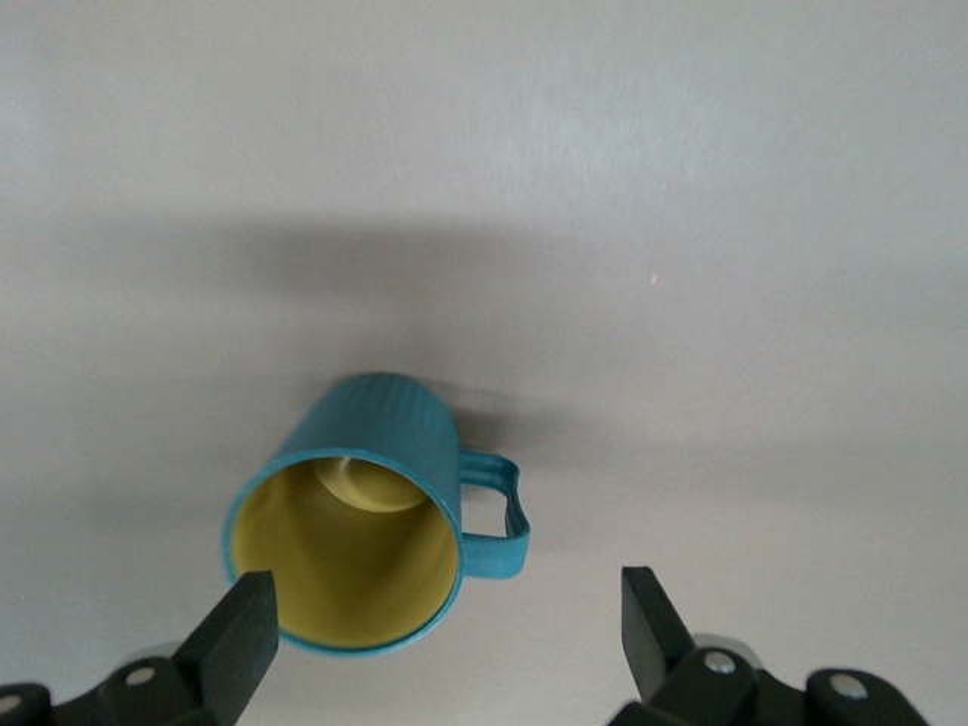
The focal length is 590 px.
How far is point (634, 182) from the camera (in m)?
0.249
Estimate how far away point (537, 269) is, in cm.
25.9
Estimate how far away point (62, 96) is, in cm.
23.7
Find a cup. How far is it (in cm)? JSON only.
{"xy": [351, 515], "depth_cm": 28.2}
